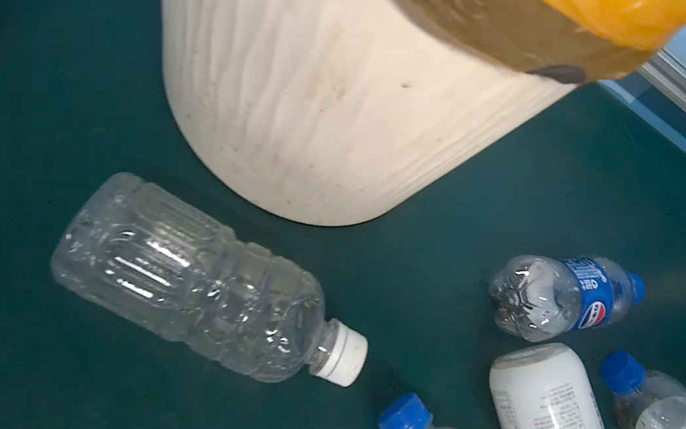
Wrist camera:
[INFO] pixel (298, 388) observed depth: 27.4 centimeters.
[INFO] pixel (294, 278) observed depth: 23.9 centimeters.
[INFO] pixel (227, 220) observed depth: 28.9 centimeters.
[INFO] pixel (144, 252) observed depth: 21.2 centimeters.
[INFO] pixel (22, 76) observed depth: 27.1 centimeters.
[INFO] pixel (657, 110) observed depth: 53.8 centimeters.
